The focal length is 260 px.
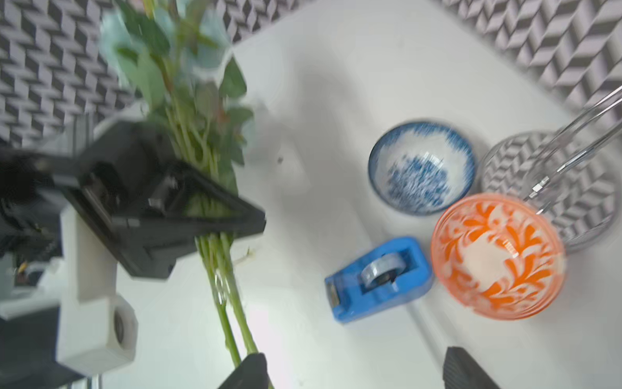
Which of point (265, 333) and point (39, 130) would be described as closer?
point (265, 333)

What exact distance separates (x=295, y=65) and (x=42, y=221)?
461 millimetres

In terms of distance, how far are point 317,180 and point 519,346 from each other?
303mm

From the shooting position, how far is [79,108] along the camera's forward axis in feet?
2.00

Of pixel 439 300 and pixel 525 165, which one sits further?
pixel 525 165

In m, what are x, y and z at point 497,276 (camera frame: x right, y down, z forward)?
(0.204, 0.084, 0.263)

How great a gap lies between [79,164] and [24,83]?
1.854 ft

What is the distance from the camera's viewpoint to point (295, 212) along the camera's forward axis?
382mm

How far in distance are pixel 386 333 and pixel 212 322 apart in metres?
0.22

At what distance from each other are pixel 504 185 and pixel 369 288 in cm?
20.7

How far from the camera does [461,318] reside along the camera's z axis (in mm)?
261

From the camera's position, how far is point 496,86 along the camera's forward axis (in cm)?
39.0

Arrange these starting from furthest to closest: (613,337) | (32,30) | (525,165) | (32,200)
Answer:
(32,30) → (525,165) → (613,337) → (32,200)

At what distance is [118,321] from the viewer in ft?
0.49

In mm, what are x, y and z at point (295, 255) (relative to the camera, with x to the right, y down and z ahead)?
(-18, 77, 351)

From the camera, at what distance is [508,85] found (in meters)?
0.39

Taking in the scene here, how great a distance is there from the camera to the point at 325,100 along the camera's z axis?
47.4 centimetres

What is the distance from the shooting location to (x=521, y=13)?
35.1 cm

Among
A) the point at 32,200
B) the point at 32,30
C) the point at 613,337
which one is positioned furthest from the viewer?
the point at 32,30

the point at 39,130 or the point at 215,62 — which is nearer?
the point at 215,62

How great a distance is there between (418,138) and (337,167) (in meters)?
0.12

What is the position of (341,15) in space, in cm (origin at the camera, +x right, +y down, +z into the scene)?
(6.8, -35.2, 58.5)

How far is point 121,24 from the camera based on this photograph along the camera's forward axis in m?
0.24
